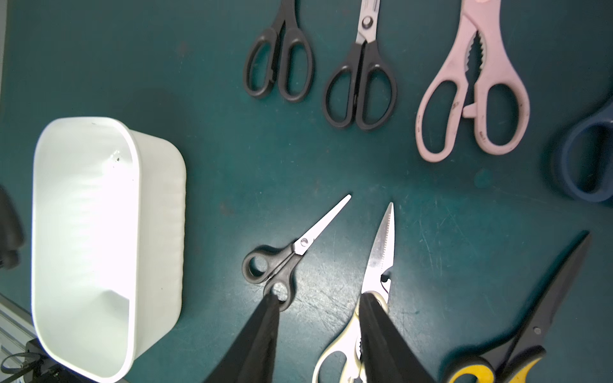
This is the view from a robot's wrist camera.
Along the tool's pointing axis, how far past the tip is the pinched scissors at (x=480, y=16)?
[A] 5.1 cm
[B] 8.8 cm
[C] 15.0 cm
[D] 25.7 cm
C
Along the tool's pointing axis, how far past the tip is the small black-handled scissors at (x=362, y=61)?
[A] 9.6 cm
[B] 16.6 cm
B
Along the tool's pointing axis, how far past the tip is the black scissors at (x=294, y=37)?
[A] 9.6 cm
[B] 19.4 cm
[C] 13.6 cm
B
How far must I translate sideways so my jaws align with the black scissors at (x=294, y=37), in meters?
Left by 0.019 m
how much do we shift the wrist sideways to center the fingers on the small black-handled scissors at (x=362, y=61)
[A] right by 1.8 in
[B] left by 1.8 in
A
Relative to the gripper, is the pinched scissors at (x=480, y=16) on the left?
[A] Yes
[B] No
B
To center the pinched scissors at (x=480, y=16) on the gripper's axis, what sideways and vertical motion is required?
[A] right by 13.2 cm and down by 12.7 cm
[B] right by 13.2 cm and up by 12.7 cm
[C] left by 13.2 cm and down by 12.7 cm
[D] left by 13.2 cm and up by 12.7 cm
B
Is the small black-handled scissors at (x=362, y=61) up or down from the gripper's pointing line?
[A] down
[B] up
B
